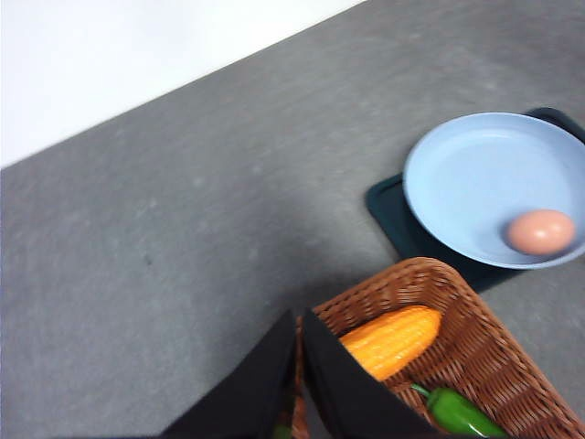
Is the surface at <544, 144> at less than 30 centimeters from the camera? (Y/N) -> N
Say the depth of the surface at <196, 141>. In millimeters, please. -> approximately 615 millimeters
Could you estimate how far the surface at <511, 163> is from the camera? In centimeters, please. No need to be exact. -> approximately 50 centimeters
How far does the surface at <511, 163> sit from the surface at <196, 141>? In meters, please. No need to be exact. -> approximately 0.42 meters
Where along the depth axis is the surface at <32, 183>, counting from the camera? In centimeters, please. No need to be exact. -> approximately 62 centimeters
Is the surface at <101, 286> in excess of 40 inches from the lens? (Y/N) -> N
